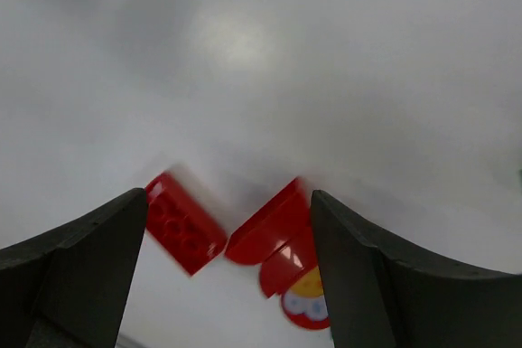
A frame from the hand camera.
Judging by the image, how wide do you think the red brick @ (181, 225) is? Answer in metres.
0.037 m
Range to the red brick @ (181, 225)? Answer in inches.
9.0 in
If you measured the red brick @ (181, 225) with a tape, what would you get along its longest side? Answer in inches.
2.5 in
